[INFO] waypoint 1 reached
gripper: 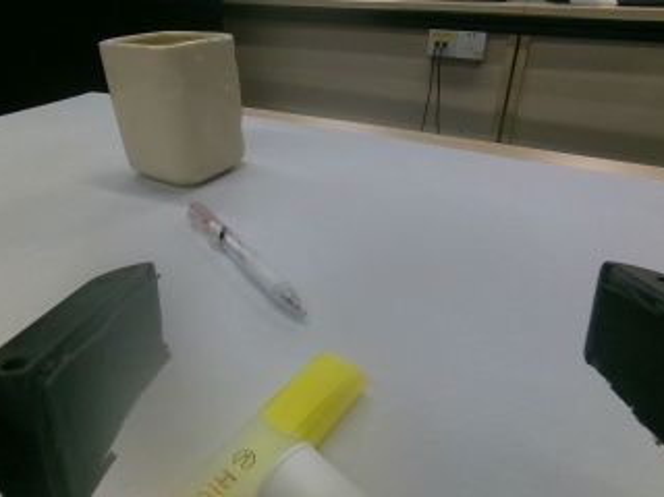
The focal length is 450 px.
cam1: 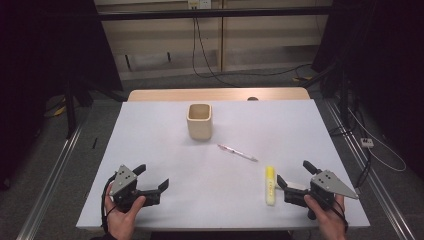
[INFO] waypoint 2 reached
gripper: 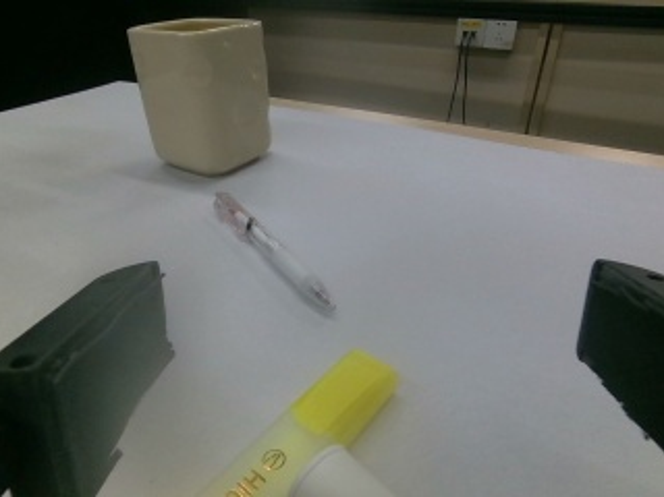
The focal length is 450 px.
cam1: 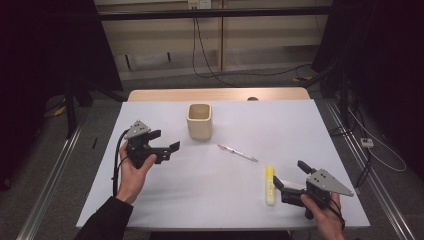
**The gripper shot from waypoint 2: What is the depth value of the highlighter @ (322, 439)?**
148mm.

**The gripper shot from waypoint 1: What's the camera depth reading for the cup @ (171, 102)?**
327mm.

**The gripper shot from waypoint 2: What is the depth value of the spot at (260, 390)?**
181mm.

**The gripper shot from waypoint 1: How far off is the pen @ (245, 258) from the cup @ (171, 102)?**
144mm.

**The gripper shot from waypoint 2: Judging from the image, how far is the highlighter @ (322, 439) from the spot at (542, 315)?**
130mm.

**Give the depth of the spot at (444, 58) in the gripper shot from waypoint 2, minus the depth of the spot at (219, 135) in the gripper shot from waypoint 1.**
1072mm.

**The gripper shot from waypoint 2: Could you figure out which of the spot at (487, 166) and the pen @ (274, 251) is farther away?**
The spot at (487, 166).

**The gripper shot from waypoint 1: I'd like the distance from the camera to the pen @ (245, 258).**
265mm.

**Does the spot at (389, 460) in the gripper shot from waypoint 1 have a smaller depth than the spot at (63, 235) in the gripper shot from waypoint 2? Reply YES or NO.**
YES.

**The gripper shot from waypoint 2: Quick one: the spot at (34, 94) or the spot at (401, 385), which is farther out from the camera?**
The spot at (34, 94).

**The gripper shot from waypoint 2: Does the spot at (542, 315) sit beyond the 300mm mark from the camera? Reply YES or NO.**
NO.

